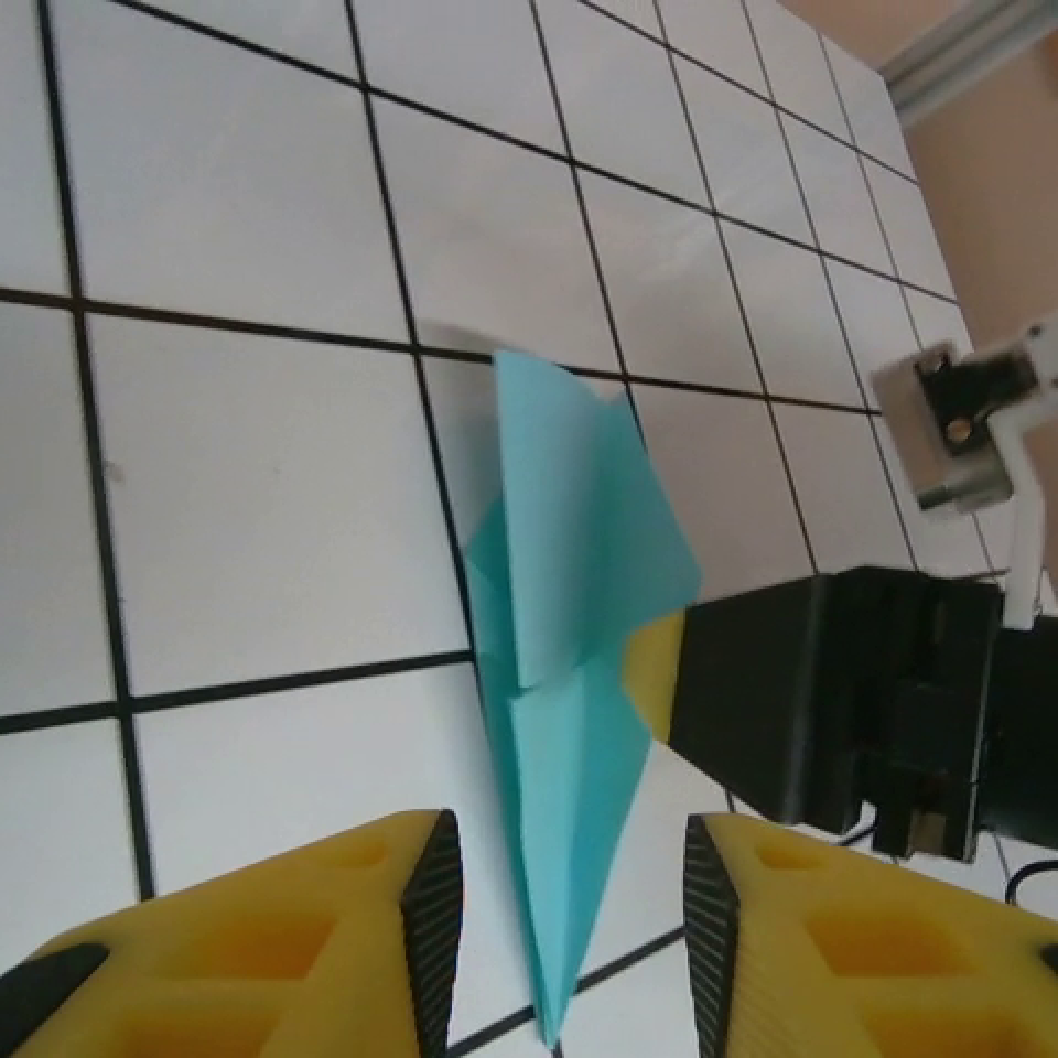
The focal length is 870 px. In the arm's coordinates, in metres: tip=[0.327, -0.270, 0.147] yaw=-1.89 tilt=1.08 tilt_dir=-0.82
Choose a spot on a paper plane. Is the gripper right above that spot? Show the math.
Paper plane: at (560, 662)
Going straight down, the gripper lands at: (145, 887)
Gap right in the image ≈ 0.114 m
Gap up in the image ≈ 0.070 m
Image right, in the arm's axes = (cos(yaw), sin(yaw)) = (cos(-1.89), sin(-1.89)) = (-0.314, -0.949)
Image up, in the arm's axes = (-sin(yaw), cos(yaw)) = (0.949, -0.314)
Move = gap right * image right + gap up * image up = 0.114 * (-0.314, -0.949) + 0.070 * (0.949, -0.314) = (0.031, -0.130) m
Target = tip + move = (0.327, -0.270) + (0.031, -0.130) = (0.358, -0.400) m
Distance to move = sqrt(0.031^2 + (-0.130)^2) = 0.134 m
Lined up (within 0.02 m)? 0.134 >= 0.02, so no
